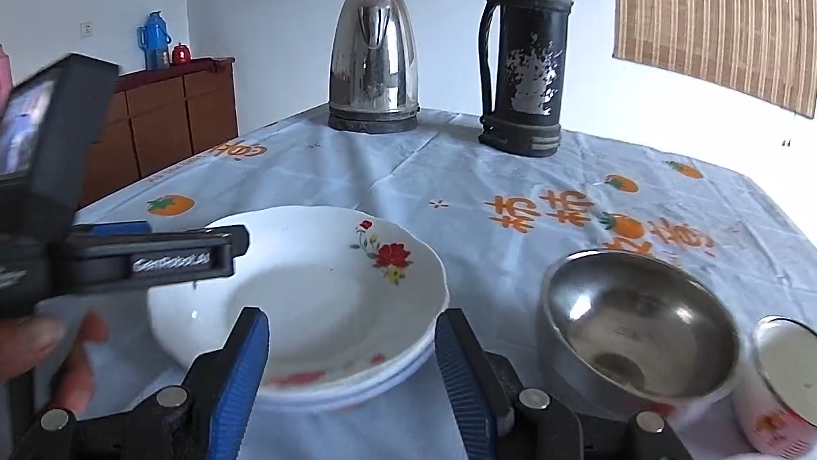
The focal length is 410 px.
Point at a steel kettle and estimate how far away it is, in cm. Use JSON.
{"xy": [375, 64], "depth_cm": 64.3}
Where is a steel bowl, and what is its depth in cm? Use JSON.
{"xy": [640, 326], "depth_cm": 19.6}
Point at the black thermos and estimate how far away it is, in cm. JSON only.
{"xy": [526, 51], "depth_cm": 51.4}
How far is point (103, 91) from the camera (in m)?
0.147
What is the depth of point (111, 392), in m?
0.196
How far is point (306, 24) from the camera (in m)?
2.095
